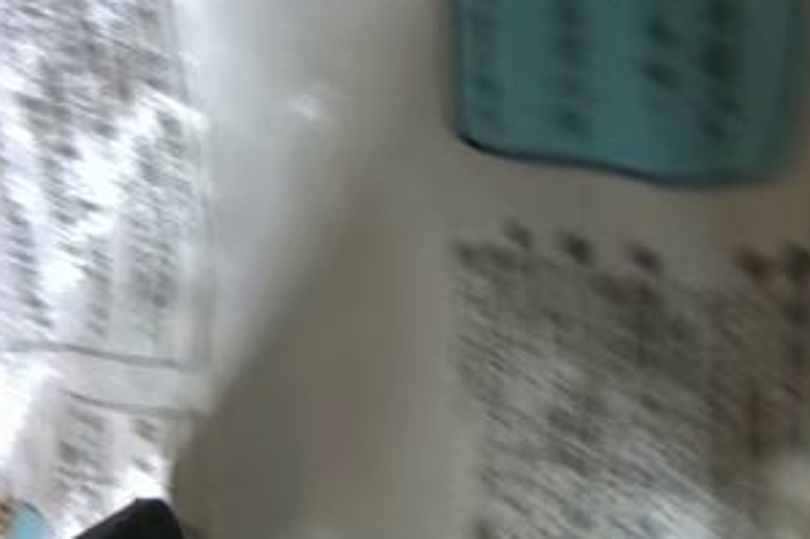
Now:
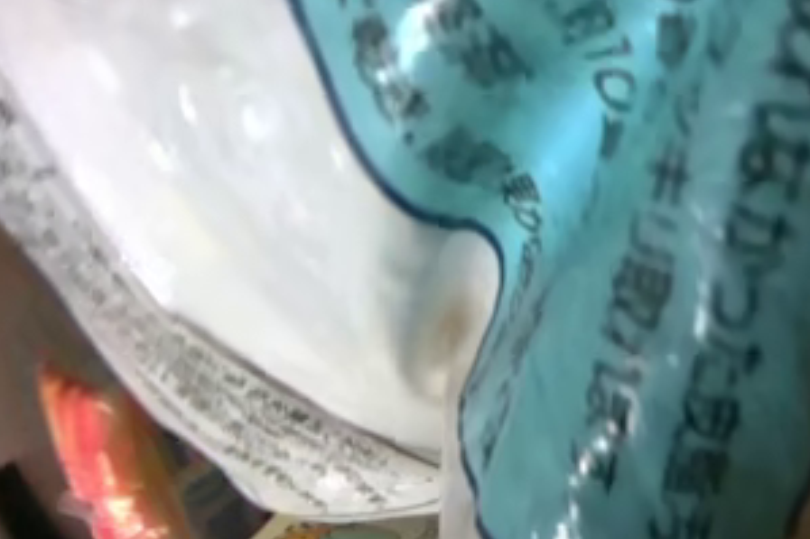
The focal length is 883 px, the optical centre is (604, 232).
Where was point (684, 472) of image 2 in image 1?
moved
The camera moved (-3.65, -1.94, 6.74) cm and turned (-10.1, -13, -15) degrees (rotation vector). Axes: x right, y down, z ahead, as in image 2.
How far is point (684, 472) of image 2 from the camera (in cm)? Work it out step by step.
In image 1: it moved, so can't triangulate
Depth ≈ 6.0 cm
